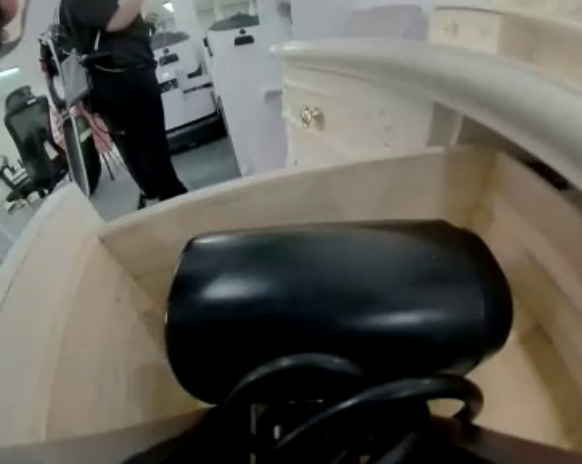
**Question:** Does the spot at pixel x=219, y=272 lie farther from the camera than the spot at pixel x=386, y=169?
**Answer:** No

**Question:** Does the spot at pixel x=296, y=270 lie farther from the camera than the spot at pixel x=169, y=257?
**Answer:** No

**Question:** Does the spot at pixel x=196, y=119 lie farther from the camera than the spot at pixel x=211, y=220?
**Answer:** Yes

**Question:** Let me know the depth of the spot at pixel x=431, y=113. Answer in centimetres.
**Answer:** 16.2

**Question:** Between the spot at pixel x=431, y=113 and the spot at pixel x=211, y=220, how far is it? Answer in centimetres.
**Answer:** 16.9

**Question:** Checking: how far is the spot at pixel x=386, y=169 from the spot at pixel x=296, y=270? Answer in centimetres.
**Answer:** 9.4

